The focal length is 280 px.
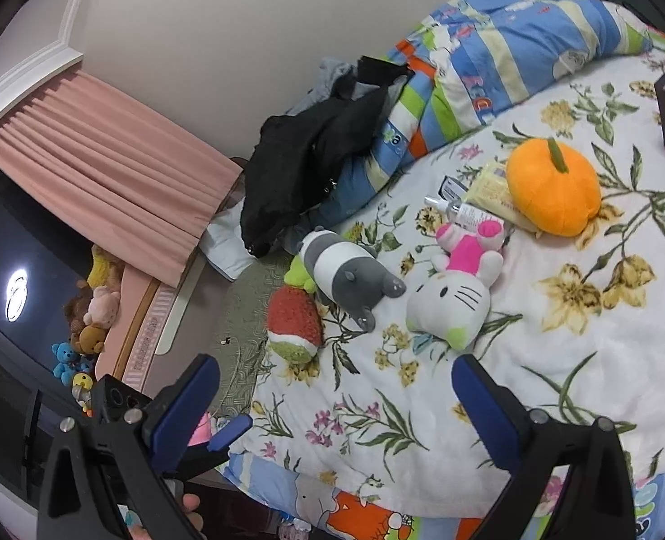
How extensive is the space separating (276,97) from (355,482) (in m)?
1.444

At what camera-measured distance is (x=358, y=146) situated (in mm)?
597

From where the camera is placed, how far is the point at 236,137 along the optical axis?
4.410 ft

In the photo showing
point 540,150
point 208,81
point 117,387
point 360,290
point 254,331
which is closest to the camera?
point 117,387

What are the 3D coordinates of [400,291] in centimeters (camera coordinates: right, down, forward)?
(12.1, 3.9, 48.5)

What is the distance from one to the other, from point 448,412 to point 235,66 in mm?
1488

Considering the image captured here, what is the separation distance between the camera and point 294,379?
60.9 cm

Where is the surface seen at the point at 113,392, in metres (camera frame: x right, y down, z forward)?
(-0.207, 0.113, 0.179)

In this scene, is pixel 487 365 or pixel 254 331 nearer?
pixel 487 365

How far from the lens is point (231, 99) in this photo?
1155 millimetres

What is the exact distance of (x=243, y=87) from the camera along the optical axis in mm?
1099

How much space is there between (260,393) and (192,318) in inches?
22.24

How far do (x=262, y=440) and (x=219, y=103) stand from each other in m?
1.479

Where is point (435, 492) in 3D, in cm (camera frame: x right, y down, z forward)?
(12.5, 27.2, 23.9)

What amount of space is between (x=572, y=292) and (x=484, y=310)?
121 mm

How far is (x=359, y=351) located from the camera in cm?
48.2

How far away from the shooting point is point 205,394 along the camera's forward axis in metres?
0.093

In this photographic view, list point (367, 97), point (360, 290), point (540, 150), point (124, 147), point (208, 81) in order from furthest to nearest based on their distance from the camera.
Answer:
point (208, 81) > point (124, 147) > point (367, 97) > point (360, 290) > point (540, 150)

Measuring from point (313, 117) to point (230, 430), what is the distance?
27.75 inches

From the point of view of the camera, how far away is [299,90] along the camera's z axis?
1.099m

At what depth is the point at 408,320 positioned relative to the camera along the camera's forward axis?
39.5 cm

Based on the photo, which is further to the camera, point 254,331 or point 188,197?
point 188,197

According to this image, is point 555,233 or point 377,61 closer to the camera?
point 555,233
